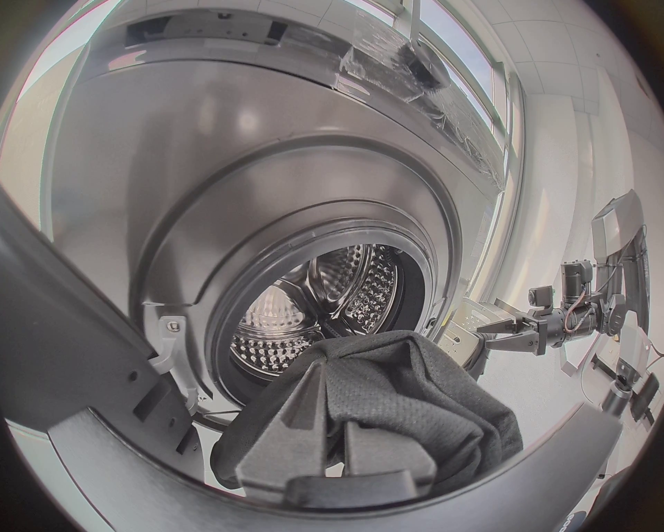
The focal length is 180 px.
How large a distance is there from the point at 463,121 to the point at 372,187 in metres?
0.16

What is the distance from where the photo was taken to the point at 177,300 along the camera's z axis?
111 mm

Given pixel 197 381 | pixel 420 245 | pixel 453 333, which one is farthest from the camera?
pixel 453 333

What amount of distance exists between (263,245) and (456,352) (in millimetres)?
730

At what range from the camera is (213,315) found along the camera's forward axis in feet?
0.42

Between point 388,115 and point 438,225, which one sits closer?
point 388,115

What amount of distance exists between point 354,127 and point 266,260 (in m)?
0.12

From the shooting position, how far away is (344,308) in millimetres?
596

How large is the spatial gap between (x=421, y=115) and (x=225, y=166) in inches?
6.83

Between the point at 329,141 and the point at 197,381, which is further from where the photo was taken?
the point at 197,381

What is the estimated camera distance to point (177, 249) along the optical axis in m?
0.10

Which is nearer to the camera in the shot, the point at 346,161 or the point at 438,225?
the point at 346,161

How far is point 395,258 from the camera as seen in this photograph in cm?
27.2

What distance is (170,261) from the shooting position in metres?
0.10

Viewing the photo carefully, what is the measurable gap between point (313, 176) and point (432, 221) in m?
0.16

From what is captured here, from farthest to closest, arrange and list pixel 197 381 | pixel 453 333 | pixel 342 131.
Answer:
pixel 453 333
pixel 197 381
pixel 342 131

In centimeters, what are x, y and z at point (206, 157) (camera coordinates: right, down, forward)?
(-7.6, -6.5, 8.4)

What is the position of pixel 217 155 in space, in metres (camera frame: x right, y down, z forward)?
(-0.069, -0.067, 0.087)

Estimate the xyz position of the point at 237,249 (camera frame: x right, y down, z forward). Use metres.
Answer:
(-0.068, -0.012, 0.121)

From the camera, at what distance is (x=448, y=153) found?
16.1 cm

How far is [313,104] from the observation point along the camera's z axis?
0.312 ft

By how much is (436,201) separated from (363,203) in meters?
0.11

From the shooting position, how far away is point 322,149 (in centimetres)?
11.7
